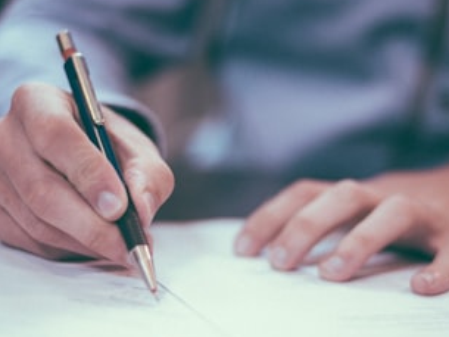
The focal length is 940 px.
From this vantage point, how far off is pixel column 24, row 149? 44.4 cm.
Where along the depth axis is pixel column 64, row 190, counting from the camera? 43.0 cm.
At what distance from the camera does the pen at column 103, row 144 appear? 44.5 cm.
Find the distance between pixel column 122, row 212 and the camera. 42.0 cm.
